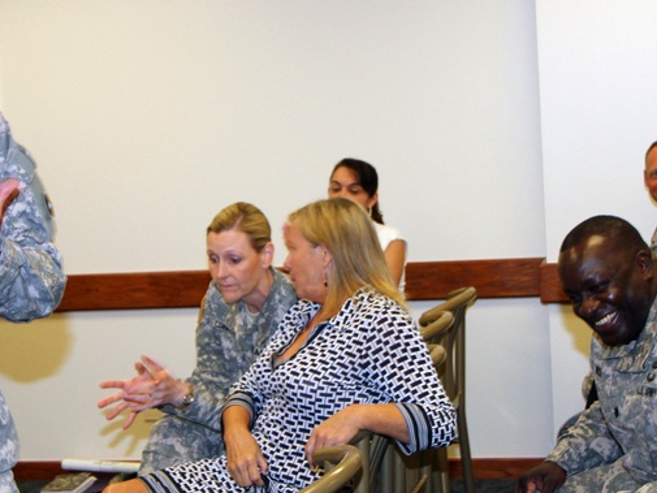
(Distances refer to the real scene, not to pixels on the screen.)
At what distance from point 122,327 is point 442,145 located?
5.88 feet

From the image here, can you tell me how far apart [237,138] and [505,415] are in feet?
5.89

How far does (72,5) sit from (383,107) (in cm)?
158

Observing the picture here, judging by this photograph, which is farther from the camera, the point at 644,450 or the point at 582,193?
the point at 582,193

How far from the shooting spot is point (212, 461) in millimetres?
3051

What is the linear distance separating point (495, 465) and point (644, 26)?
2042mm

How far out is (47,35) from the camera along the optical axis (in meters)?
5.51

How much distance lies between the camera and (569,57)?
4.78 m

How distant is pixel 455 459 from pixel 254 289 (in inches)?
79.8

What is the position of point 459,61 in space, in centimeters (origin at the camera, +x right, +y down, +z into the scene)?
(58, -82, 514)

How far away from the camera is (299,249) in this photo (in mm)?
3139

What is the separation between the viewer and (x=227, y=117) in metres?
5.39

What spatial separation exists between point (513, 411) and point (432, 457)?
1385 millimetres

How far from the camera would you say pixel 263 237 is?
3.71m

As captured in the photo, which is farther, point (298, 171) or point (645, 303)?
point (298, 171)

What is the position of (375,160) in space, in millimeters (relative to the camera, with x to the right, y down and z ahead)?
(214, -394, 5271)

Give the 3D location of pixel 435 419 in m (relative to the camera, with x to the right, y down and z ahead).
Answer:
(0.26, 0.43, 2.81)

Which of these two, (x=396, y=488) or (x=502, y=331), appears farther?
(x=502, y=331)

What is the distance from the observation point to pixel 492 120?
512cm

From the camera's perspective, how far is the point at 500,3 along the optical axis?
5.05 m

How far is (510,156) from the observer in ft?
16.8
